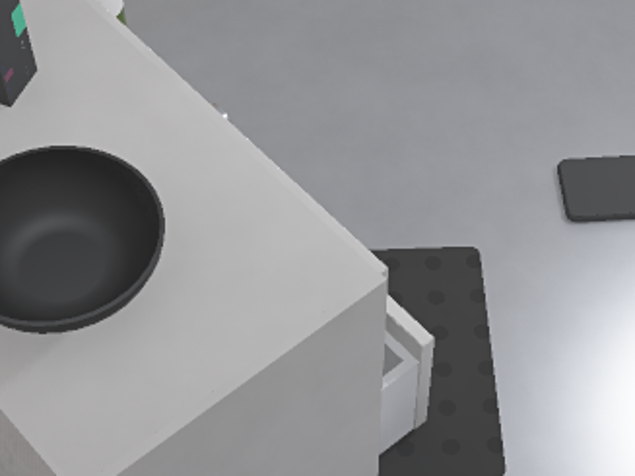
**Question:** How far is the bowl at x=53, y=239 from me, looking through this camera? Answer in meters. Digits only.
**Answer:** 0.908

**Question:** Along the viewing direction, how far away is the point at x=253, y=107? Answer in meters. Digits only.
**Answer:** 1.347

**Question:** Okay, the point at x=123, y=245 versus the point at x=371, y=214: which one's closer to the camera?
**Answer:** point at x=123, y=245

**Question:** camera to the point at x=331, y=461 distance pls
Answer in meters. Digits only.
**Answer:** 1.020

